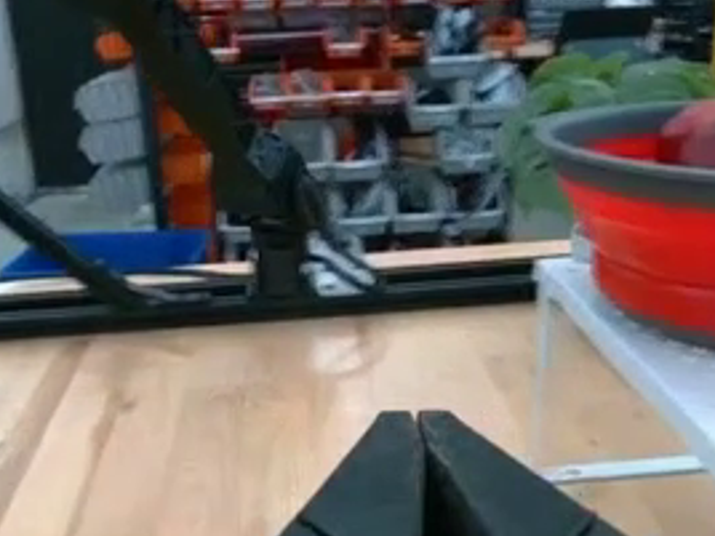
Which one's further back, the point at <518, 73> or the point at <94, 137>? point at <94, 137>
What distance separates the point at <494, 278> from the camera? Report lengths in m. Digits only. 0.826
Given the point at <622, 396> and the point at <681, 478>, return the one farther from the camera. point at <622, 396>
